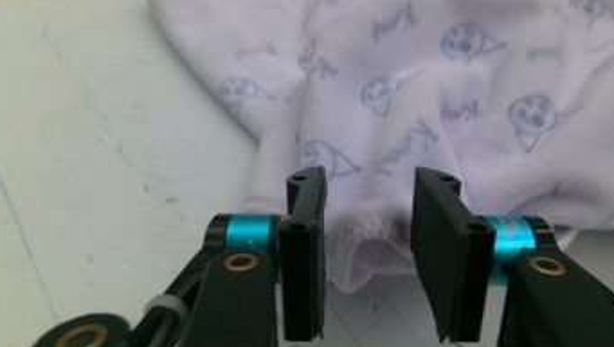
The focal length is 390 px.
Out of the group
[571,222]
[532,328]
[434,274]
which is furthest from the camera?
[571,222]

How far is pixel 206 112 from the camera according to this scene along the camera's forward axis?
0.218 meters

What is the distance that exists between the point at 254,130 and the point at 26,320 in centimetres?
12.6

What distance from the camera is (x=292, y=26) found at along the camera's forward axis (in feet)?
0.842

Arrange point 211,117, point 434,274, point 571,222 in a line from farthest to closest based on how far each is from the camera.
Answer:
point 211,117 → point 571,222 → point 434,274

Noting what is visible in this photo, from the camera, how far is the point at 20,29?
258 mm

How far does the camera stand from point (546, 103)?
165 mm

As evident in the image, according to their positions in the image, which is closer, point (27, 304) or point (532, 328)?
point (532, 328)

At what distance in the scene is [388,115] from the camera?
16.6 cm

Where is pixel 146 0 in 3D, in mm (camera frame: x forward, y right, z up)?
(255, -101, 109)

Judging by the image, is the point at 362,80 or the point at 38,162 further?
the point at 38,162

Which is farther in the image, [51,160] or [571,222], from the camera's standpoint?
[51,160]

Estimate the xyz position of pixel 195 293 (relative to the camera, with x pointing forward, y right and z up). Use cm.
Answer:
(7.3, -2.1, -2.2)

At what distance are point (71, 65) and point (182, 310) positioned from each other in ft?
0.741

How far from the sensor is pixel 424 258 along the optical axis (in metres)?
0.094

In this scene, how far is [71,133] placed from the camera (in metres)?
0.212

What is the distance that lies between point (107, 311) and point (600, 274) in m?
0.212

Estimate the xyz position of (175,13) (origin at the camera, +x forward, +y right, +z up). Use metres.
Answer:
(0.249, -0.081, 0.099)

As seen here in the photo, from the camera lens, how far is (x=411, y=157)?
0.485ft

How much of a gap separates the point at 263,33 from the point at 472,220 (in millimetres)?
211

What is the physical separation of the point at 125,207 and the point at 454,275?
0.160 metres

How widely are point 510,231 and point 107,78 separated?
0.758 ft

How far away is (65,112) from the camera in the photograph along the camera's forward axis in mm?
220
